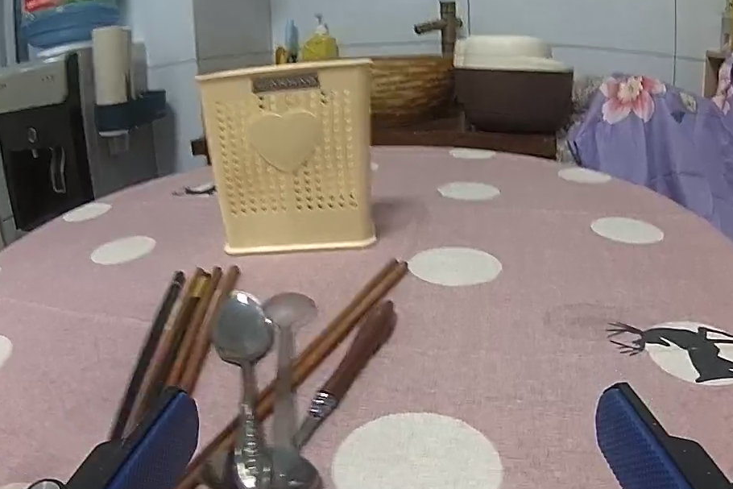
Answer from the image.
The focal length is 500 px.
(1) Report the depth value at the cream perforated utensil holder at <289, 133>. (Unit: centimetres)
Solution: 37.4
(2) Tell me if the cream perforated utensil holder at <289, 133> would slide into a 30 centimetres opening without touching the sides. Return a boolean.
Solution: true
